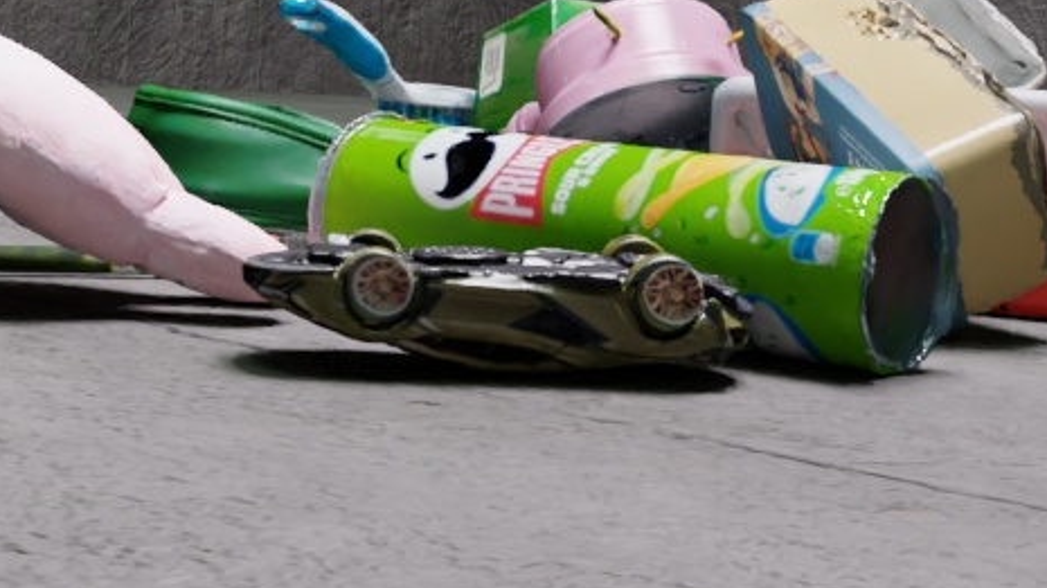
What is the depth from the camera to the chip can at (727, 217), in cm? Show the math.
Opposite edges: (309, 201), (950, 283)
Actual span parallel to the image plane ~ 23.2 cm
Apparent span = sqrt((950 - 309)**2 + (283 - 201)**2) = 646 px
Focal length ~ 2070 px
Depth = focal length * actual span / apparent span = 2070 * 23.2 / 646 = 74.3 cm
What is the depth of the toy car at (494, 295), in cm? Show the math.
Opposite edges: (265, 301), (748, 308)
Actual span parallel to the image plane ~ 15.1 cm
Apparent span = sqrt((748 - 265)**2 + (308 - 301)**2) = 483 px
Depth = focal length * actual span / apparent span = 2070 * 15.1 / 483 = 64.7 cm
